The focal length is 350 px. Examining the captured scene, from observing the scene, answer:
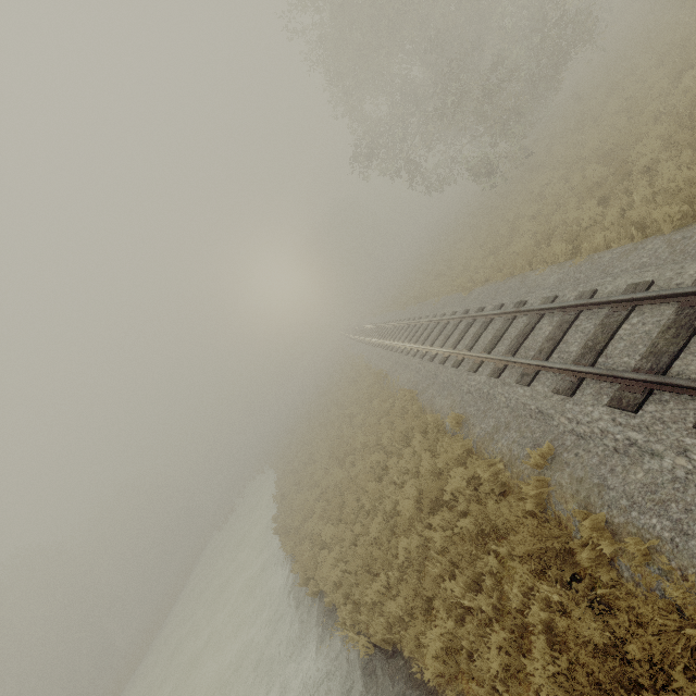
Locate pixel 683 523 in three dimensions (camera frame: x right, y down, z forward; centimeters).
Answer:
(359, 188, 372)

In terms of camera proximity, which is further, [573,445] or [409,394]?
[409,394]

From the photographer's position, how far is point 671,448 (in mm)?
4172

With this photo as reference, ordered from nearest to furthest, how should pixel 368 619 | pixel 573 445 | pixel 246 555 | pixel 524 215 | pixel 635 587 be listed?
pixel 635 587
pixel 573 445
pixel 368 619
pixel 524 215
pixel 246 555

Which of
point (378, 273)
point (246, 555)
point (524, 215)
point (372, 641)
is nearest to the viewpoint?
point (372, 641)

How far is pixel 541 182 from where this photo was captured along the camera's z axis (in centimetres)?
1741

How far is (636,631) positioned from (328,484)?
13767 millimetres

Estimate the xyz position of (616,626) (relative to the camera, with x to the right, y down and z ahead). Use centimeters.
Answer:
(292, 303, 379)

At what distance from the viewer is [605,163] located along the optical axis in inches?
473

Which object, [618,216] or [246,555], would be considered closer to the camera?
[618,216]

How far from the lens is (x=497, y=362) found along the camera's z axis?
29.0 feet

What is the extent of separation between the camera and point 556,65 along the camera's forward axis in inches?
770

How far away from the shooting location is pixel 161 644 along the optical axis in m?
30.2

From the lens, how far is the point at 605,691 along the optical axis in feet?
12.6

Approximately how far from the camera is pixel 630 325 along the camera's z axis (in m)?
5.91

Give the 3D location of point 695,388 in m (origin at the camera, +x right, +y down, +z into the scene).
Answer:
(4.14, 0.49, 4.15)

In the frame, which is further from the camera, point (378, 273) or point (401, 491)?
point (378, 273)

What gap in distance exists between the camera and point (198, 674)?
17.4 m
